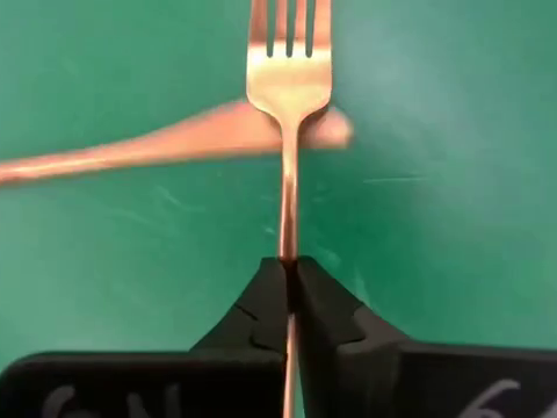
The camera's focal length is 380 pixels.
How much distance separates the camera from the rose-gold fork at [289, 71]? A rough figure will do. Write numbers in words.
one hundred twenty-two millimetres
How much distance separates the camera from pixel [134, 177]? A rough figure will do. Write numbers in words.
one hundred thirty-nine millimetres
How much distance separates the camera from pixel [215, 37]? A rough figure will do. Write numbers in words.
one hundred twenty-eight millimetres
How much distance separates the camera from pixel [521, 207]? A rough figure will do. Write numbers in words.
one hundred sixteen millimetres
